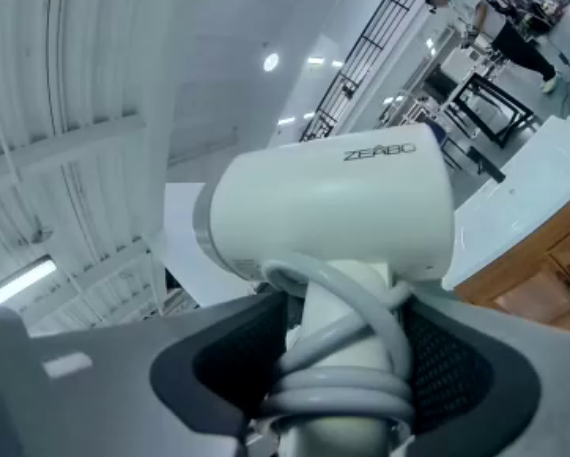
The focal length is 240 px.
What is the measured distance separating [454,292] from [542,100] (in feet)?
7.35

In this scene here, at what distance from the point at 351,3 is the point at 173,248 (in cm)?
657.5

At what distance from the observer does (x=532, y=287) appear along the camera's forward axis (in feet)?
1.38

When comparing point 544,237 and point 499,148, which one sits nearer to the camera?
point 544,237

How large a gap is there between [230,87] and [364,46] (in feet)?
12.36

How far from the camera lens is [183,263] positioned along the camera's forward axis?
2.70 meters

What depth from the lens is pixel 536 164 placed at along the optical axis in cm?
42.4

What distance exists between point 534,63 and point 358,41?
4853 mm

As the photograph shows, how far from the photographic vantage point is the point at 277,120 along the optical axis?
315.43 inches

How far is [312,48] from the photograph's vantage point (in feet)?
18.99

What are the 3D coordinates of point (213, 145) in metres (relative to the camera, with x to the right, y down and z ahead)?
(-2.366, -2.545, 7.367)

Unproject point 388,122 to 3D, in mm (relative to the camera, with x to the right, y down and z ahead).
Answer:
(3001, -3133, 6073)

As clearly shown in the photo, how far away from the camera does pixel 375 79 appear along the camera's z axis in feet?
15.76

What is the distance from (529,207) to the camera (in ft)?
1.28

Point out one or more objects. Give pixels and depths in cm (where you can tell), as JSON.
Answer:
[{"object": "sink counter", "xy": [561, 175], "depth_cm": 31.2}, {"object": "hair dryer", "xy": [334, 213]}]

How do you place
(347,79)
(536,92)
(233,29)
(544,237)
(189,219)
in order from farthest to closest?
(347,79), (233,29), (189,219), (536,92), (544,237)

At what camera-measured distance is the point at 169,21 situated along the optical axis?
103.7 centimetres

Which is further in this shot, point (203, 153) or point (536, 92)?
point (203, 153)
